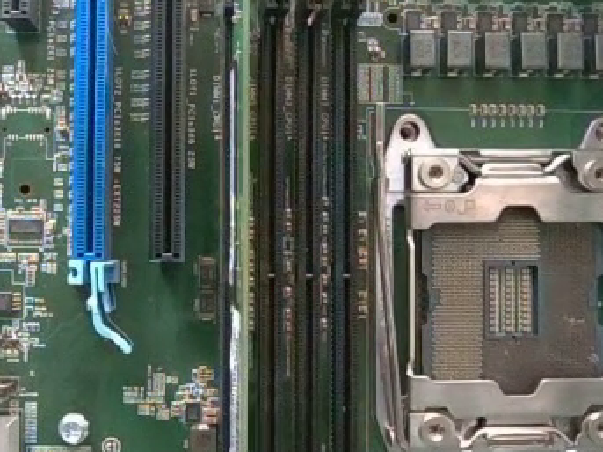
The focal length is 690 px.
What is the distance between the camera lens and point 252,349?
0.618 ft

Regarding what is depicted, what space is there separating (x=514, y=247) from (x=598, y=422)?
0.053 m

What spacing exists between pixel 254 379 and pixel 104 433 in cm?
4.4

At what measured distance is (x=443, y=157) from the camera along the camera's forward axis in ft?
0.644

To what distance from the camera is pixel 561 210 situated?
0.198 m

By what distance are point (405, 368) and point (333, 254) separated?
37mm

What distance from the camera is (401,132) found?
0.654 feet

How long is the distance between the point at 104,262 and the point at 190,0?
7.8 cm

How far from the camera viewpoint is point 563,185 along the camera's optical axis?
201mm

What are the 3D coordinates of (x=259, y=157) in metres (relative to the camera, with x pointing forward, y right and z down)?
(0.192, -0.012, -0.019)

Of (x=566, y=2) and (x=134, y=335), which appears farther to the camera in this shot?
(x=566, y=2)

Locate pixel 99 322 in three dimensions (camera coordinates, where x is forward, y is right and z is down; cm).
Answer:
(17.4, -5.2, 2.5)

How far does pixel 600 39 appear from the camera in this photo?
0.672 feet

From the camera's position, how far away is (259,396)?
18.7cm

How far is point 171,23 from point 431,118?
7.7cm

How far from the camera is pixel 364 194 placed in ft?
0.644

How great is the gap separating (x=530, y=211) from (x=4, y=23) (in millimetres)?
156

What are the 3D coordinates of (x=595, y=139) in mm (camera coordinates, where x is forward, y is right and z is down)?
(208, 83, -24)

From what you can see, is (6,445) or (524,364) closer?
(6,445)

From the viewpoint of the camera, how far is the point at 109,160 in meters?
0.187

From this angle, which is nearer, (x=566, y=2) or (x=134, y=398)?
(x=134, y=398)
